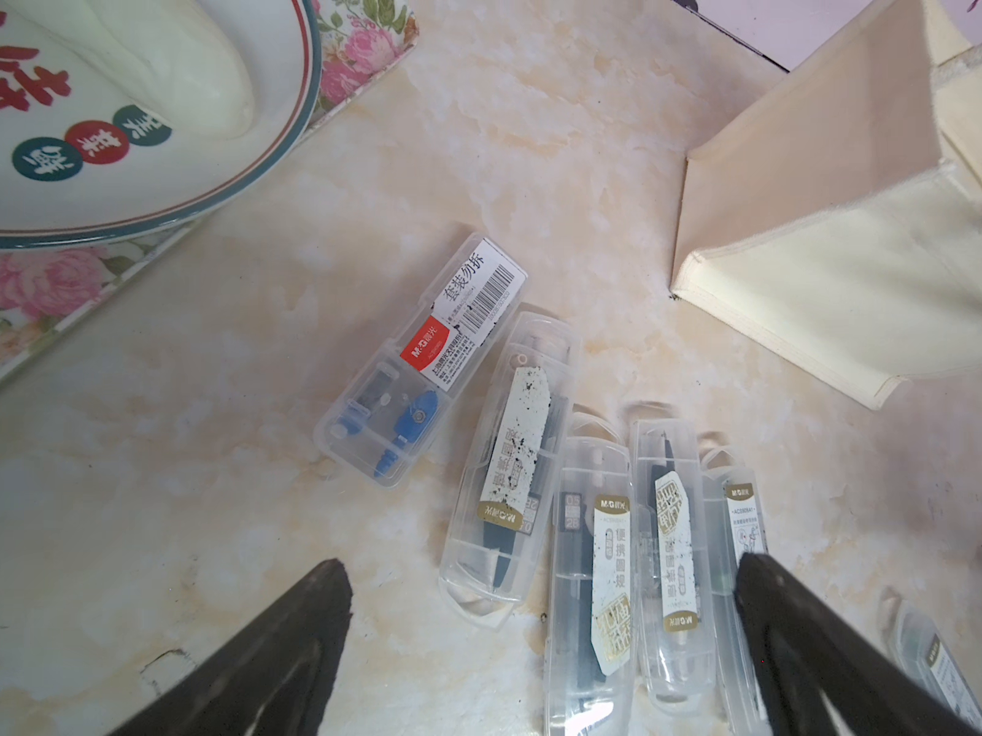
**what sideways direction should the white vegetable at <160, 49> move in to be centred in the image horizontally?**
right

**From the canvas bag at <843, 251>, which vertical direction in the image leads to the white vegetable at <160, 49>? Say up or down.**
up

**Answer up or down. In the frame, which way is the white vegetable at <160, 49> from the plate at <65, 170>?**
up

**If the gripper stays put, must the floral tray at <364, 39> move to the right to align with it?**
yep

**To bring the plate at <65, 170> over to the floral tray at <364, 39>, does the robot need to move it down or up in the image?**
up

